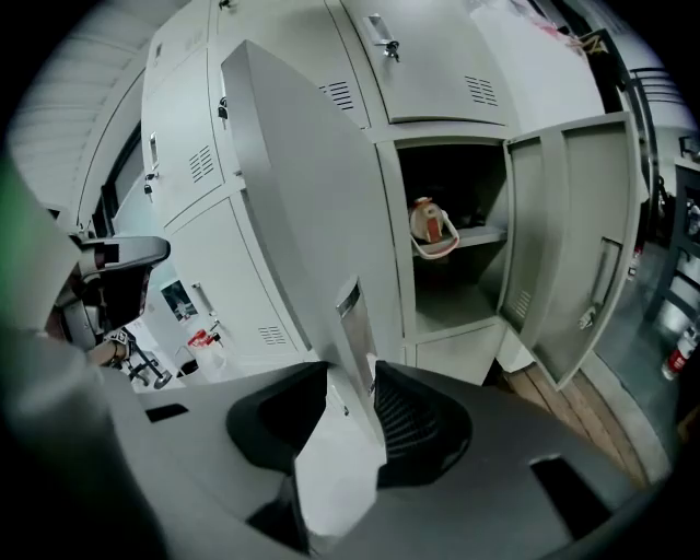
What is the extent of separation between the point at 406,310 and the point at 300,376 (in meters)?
0.33

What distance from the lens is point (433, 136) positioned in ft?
0.69

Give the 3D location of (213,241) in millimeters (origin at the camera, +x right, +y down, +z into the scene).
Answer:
(-308, -92, 302)

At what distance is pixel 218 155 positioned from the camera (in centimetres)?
22.5

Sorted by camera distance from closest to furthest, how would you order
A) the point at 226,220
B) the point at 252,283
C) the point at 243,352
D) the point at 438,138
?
the point at 438,138 → the point at 226,220 → the point at 252,283 → the point at 243,352

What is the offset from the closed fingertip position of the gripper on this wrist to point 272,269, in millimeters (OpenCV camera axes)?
(-162, -81, 231)

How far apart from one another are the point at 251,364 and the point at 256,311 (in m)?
0.26

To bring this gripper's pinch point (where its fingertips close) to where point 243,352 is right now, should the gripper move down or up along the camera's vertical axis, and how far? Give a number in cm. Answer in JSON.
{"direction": "down", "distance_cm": 17.4}

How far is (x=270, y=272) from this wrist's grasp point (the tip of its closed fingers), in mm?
290

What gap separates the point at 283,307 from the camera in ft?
1.21

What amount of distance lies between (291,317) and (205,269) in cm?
25.4

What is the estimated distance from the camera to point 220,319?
15.78 inches

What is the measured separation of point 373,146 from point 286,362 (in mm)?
576

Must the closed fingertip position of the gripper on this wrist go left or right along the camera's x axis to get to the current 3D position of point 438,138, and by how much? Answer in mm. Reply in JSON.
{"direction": "right", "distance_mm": 159}

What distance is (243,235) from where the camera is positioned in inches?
11.71

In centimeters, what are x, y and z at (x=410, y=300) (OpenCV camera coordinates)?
(13.1, 4.0, 35.3)

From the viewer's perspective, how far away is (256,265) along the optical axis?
325mm

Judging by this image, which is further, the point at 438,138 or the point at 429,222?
the point at 429,222

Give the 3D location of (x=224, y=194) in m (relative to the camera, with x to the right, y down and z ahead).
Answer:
(-0.253, -0.177, 0.260)

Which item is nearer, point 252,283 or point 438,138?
point 438,138

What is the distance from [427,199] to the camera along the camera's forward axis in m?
0.31

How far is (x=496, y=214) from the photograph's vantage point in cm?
34.6

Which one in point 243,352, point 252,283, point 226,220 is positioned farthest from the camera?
point 243,352

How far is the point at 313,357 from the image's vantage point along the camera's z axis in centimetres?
43.4

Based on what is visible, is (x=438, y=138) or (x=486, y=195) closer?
(x=438, y=138)

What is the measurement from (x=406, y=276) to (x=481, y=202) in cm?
35.8

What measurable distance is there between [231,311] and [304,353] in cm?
23.2
